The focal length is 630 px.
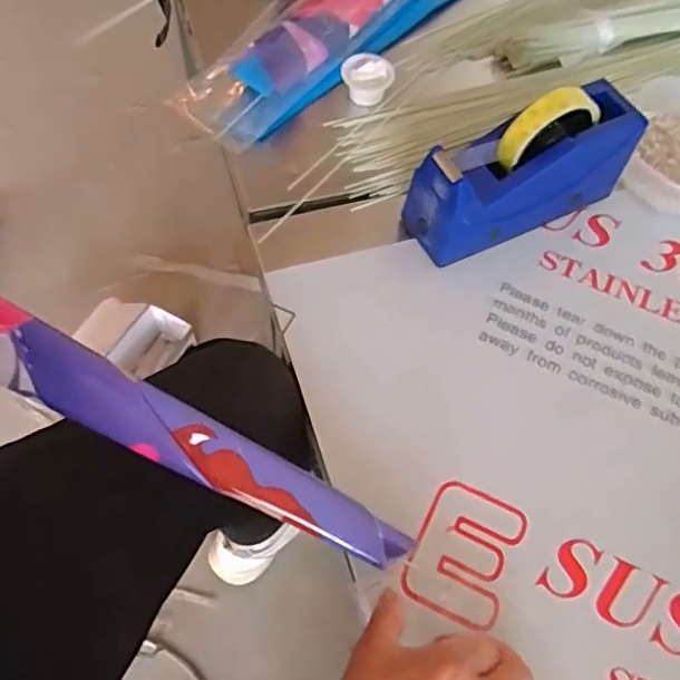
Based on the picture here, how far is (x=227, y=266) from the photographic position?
108.7 centimetres

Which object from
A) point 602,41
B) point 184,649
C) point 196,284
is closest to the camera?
point 602,41

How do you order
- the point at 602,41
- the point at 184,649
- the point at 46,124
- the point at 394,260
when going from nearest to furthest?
1. the point at 394,260
2. the point at 602,41
3. the point at 184,649
4. the point at 46,124

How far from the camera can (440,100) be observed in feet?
2.200

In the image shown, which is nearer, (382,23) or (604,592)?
(604,592)

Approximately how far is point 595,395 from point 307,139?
36.7 centimetres

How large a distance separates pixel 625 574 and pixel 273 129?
49.6 cm

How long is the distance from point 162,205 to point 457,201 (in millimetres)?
710

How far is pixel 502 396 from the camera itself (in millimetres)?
514

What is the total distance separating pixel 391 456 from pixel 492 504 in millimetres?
83

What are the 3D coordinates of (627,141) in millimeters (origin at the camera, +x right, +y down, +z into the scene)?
(248, -172, 543)

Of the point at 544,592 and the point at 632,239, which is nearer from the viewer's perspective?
the point at 544,592

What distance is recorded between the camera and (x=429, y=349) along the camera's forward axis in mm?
534

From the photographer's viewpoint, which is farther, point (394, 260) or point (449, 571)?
point (394, 260)

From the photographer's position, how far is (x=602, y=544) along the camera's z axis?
46.0 cm

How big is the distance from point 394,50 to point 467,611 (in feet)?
1.870

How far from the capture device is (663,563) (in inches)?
17.98

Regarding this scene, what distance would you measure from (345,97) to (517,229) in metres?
0.241

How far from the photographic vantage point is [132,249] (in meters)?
1.081

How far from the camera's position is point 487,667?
0.376 metres

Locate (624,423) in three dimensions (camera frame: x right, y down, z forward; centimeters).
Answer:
(23.0, 6.7, 50.8)

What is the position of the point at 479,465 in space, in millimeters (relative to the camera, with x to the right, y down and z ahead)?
(108, 97, 484)

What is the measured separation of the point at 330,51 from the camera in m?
0.655
